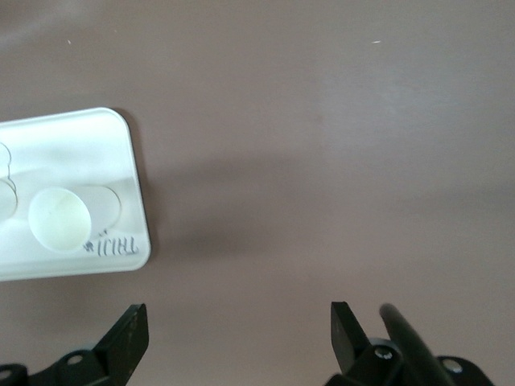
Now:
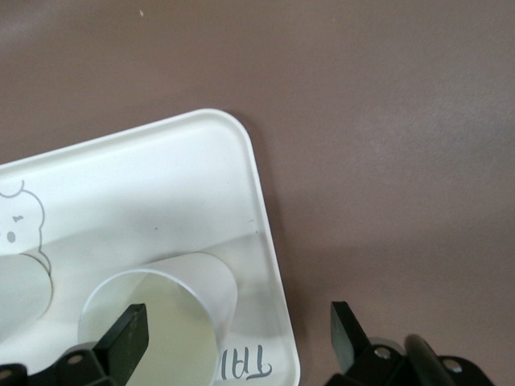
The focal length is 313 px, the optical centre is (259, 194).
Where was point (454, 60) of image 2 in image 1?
[235, 95]
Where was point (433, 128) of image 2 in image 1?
[223, 130]
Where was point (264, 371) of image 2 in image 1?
[134, 251]
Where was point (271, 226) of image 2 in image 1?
[139, 175]
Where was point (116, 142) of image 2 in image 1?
[53, 119]
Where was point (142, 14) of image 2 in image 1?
[69, 42]
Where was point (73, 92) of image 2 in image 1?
[26, 85]
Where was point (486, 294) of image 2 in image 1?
[243, 218]
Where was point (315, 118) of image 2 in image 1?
[164, 118]
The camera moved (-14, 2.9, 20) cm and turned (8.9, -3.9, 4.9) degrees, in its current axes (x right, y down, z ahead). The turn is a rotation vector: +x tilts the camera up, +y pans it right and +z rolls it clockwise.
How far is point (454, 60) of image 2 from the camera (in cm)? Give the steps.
In image 1: (235, 95)
Lens distortion: small
Without the rotation = (235, 95) rotated by (-8.9, 3.9, -4.9) degrees = (251, 148)
Disparity in x = 251 − 454 = -203 px
Pixels from centre = 251 − 259 = -8 px
Depth = (focal length × move right − pixels from centre × move ahead) / disparity = (313 × (-14) − (-8) × 20) / (-203) = (-4382 − (-160)) / (-203) = -4222 / (-203) = 20.8 cm
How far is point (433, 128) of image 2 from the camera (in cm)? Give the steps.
In image 1: (223, 130)
Lens distortion: small
Without the rotation = (223, 130) rotated by (-8.9, 3.9, -4.9) degrees = (242, 182)
Disparity in x = 242 − 433 = -191 px
Pixels from centre = 242 − 259 = -17 px
Depth = (focal length × move right − pixels from centre × move ahead) / disparity = (313 × (-14) − (-17) × 20) / (-191) = (-4382 − (-340)) / (-191) = -4042 / (-191) = 21.2 cm
